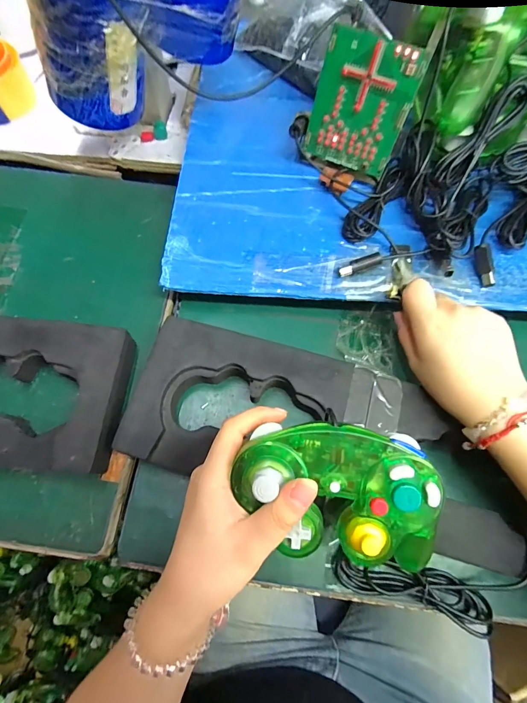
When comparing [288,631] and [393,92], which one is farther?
[288,631]

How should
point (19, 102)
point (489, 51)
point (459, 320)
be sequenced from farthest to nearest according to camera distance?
point (19, 102)
point (489, 51)
point (459, 320)

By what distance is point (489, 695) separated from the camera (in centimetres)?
40.9

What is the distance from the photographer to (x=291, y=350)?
30.3cm

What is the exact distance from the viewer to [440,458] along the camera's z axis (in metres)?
0.318

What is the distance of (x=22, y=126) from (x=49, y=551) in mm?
510

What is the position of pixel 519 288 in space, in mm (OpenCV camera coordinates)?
(250, -61, 334)

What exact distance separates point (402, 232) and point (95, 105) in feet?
1.102

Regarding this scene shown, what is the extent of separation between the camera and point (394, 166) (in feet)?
1.209

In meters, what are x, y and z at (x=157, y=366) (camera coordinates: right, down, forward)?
(-0.094, 0.013, 0.303)

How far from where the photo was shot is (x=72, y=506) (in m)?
0.294

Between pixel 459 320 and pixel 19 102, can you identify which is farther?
pixel 19 102

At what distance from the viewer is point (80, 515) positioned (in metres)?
0.291

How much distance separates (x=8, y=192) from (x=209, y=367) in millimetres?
347

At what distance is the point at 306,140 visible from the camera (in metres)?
0.360

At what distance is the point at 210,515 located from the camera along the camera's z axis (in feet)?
0.698

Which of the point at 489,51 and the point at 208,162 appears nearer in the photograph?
the point at 489,51

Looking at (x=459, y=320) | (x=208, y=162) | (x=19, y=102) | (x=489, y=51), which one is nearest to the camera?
(x=459, y=320)

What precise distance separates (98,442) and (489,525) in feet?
1.066

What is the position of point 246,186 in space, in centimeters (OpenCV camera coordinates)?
(-1.9, -18.1, 37.7)

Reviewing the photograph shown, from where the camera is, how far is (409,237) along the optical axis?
35.3 cm

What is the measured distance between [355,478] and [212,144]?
387 mm

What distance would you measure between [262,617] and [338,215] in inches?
18.78
